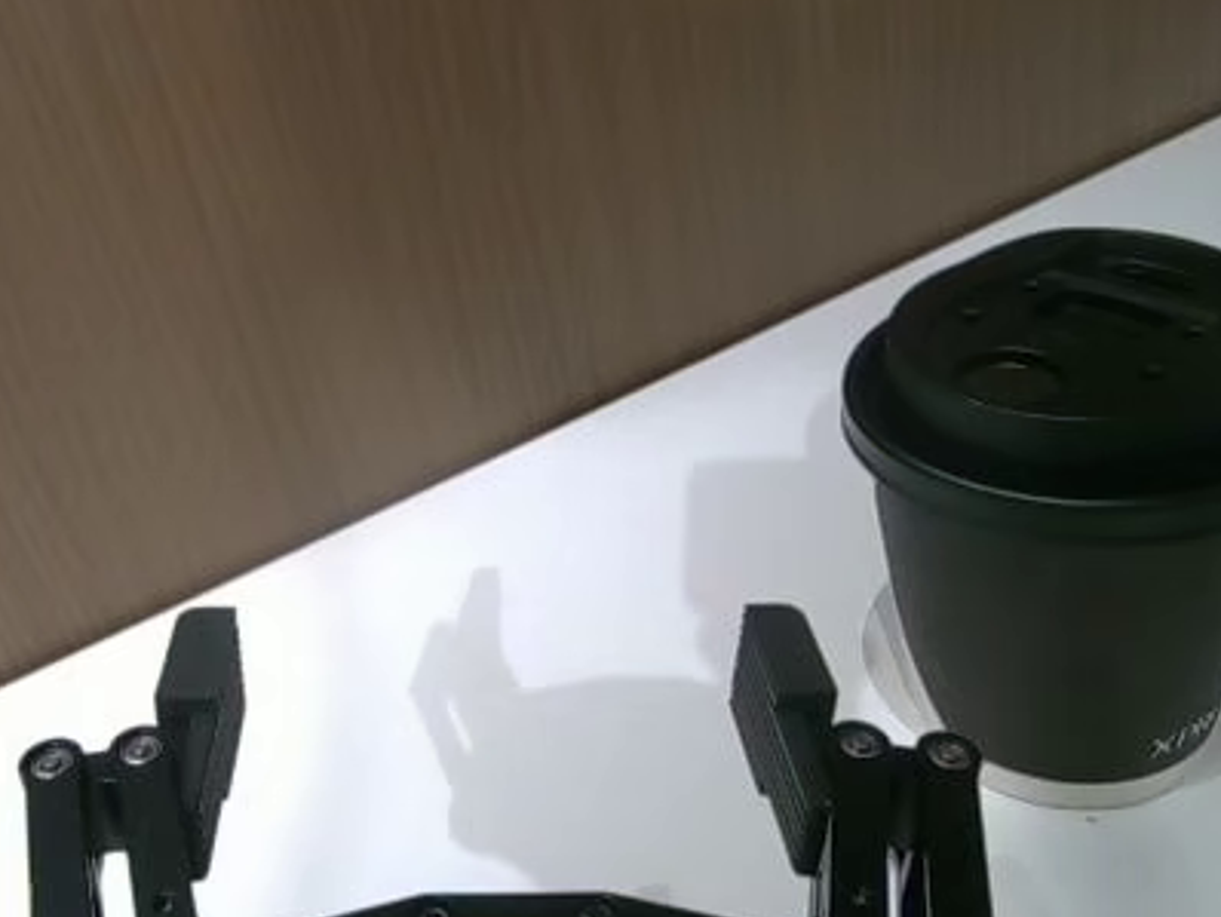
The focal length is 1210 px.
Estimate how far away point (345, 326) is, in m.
0.39
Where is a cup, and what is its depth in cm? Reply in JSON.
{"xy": [1093, 516], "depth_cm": 20.7}
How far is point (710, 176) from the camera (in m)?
0.44
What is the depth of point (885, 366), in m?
0.24
